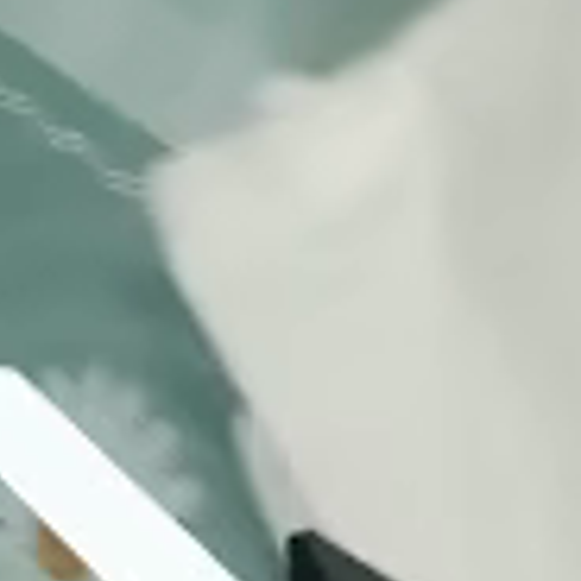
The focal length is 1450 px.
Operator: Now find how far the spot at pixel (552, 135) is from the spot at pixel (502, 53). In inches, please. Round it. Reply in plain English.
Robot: In the real scene, the spot at pixel (502, 53) and the spot at pixel (552, 135) are separated by 1 inch, point to point.
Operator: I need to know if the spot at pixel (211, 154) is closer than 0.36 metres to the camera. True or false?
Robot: false
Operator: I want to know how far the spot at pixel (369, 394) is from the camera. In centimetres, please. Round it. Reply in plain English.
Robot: The z-distance from the camera to the spot at pixel (369, 394) is 43 centimetres.
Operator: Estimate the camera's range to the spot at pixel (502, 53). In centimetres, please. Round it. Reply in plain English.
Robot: From where the picture was taken, the spot at pixel (502, 53) is about 40 centimetres away.
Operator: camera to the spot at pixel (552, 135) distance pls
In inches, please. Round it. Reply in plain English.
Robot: The estimated depth of the spot at pixel (552, 135) from the camera is 15 inches.
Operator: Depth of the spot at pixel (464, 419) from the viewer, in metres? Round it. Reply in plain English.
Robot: The z-distance from the camera to the spot at pixel (464, 419) is 0.41 metres.
